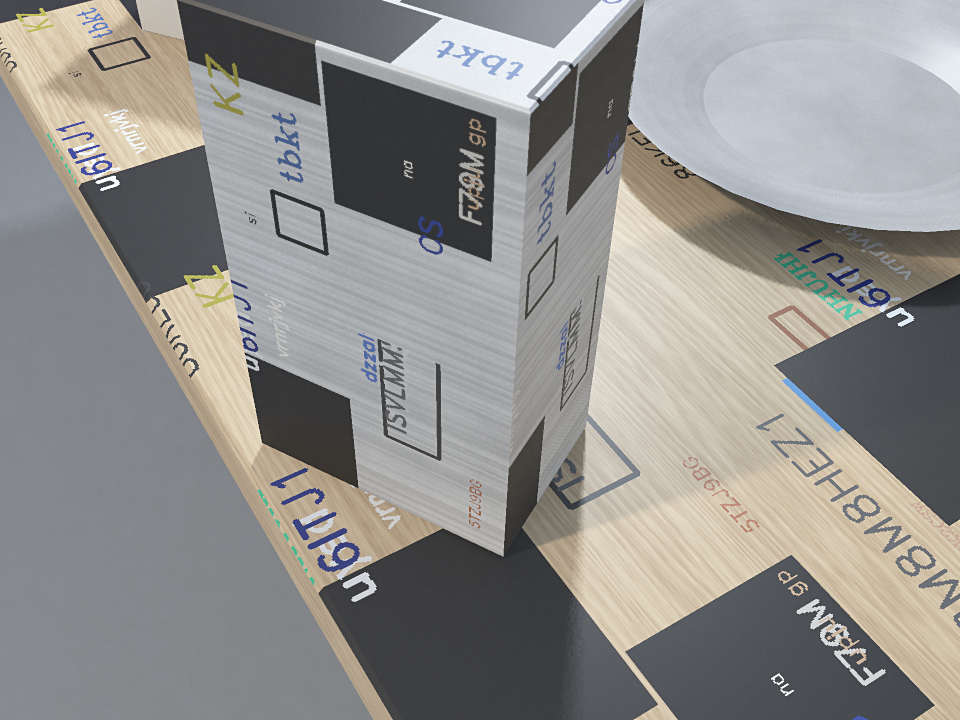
<question>What is the distance between the camera and the surface at column 342, row 345 in m? Just the number.</question>
<answer>0.324</answer>
<question>For this image, determine the depth of the surface at column 192, row 142. Answer in m. Just the number.</question>
<answer>0.510</answer>
<question>Find the distance between the surface at column 755, row 31 and the surface at column 713, row 16. Answer in m. Just the number.</question>
<answer>0.023</answer>
<question>Distance of the surface at column 921, row 51 from the lens in m? Just the number.</question>
<answer>0.565</answer>
<question>The surface at column 755, row 31 is how far from the camera in m? Just the number.</question>
<answer>0.575</answer>
<question>Let me know the depth of the surface at column 943, row 3. Answer in m. Just the number.</question>
<answer>0.575</answer>
<question>I need the actual distance from the surface at column 795, row 147 to the surface at column 342, row 345, not the on-screen one. Answer in m. Just the number.</question>
<answer>0.278</answer>
